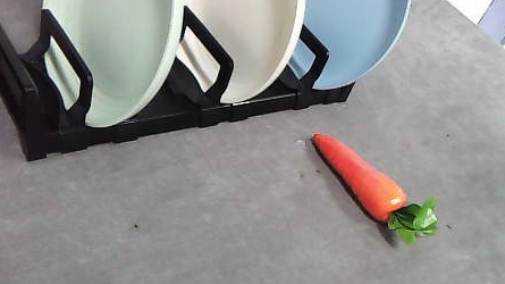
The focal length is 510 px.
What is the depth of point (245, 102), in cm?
58.3
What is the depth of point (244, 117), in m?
0.599
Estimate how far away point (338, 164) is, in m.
0.577
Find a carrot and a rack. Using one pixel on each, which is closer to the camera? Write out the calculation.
Carrot: at (378, 193), depth ≈ 54.2 cm
Rack: at (50, 128), depth ≈ 45.6 cm
Comparison: 45.6 < 54.2
Closer: rack
